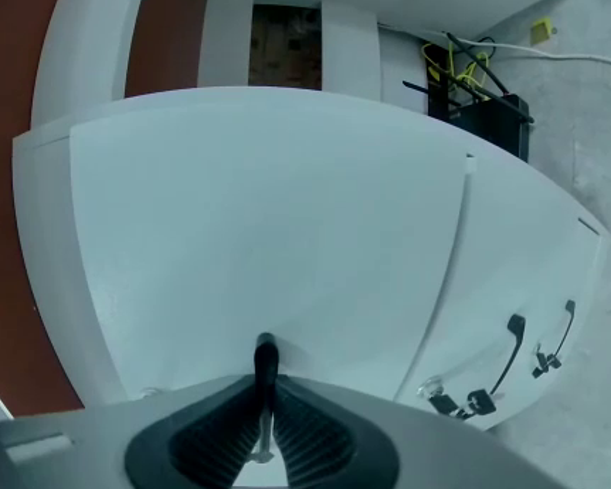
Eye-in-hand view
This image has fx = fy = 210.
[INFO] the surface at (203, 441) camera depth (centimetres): 5
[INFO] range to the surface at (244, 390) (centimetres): 8
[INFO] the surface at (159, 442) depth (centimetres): 4
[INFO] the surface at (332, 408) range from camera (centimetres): 7
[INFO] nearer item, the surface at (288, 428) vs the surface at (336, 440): surface at (336, 440)
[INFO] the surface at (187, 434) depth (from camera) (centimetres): 5
